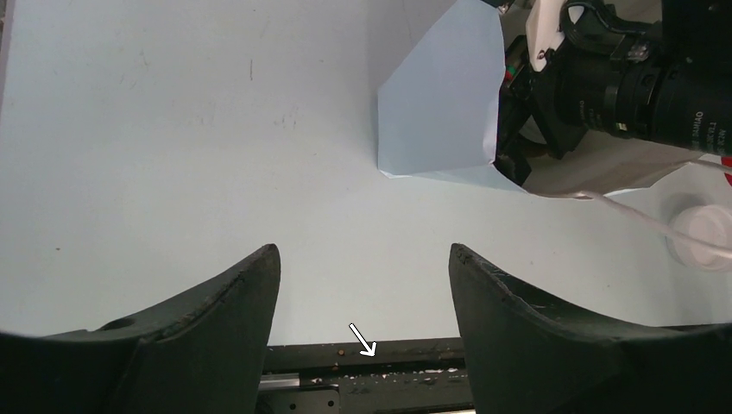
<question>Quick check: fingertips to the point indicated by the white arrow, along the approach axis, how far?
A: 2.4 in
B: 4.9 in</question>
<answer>A</answer>
